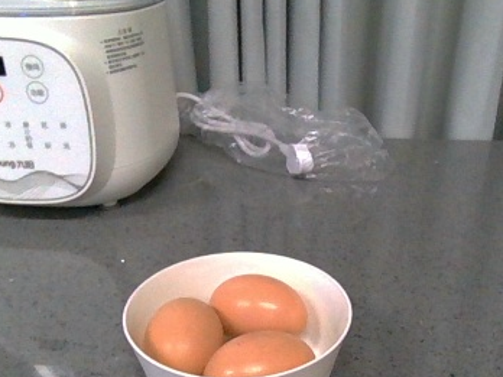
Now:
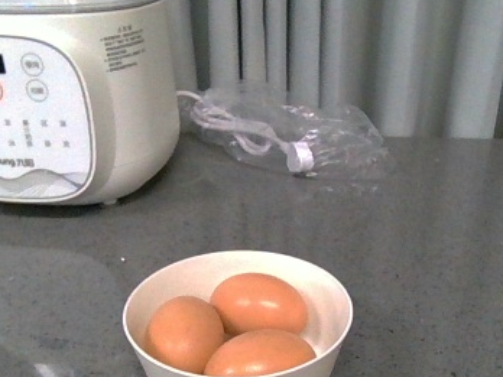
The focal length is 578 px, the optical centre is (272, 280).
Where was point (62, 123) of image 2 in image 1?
[62, 125]
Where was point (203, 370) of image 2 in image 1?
[202, 371]
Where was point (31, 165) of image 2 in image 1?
[31, 167]
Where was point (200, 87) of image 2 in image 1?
[199, 89]
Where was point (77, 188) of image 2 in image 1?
[77, 190]
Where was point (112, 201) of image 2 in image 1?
[111, 203]
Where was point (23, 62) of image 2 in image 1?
[24, 65]
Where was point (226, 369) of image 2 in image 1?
[225, 370]
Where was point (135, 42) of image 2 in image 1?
[135, 44]
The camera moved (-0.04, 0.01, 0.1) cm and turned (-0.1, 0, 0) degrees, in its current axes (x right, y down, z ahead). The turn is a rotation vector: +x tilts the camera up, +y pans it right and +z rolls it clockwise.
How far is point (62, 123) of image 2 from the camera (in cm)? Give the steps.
Match in image 1: (62, 125)
Lens distortion: small
Without the rotation = (62, 125) rotated by (0.1, 0, 0) degrees = (62, 124)
Parallax in y = 124 − 123 = 1 px, too small to triangulate
Estimated depth ≈ 44.6 cm
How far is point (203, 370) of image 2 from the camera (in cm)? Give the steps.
Match in image 1: (202, 371)
Lens distortion: small
Without the rotation = (202, 371) rotated by (0.1, 0, 0) degrees = (202, 370)
Parallax in x = 202 − 203 = -1 px, too small to triangulate
Estimated depth ≈ 29.1 cm
